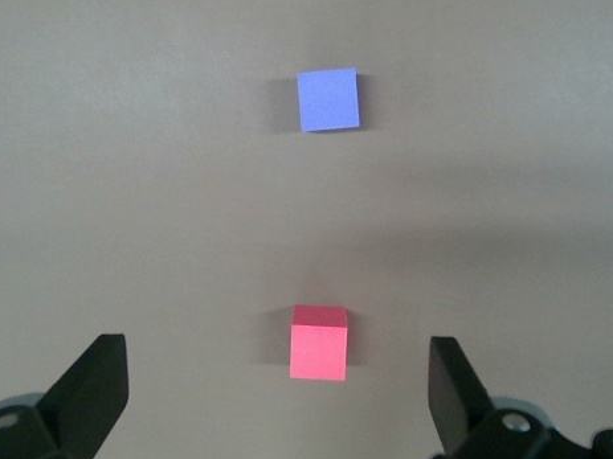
Could a parallel gripper set to 43 millimetres close around the pinkish-red cube at pixel 319,341? (Y/N)
N
Estimate the camera's range to the purple-blue cube at pixel 330,101. Tell me briefly.
530 millimetres or so.
How far away from the viewer does the pinkish-red cube at pixel 319,341 sit? Tell me briefly.
557 millimetres, roughly.
